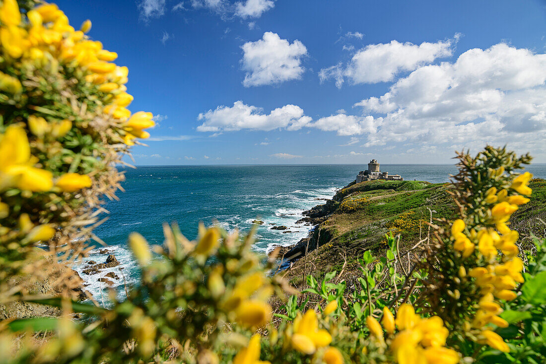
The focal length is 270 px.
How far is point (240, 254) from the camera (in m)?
0.120
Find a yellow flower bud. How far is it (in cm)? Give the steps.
Position in the image: (32, 178)
Endpoints: (6, 170), (52, 184)
Size in the image = √((52 − 6)² + (184 − 170)²) = 48 px
True size ≈ 2.1 cm
Depth = focal length × true size ÷ size in the image = 270 × 2.1 ÷ 48 = 11.8 cm
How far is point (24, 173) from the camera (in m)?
0.119
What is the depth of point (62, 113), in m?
0.124
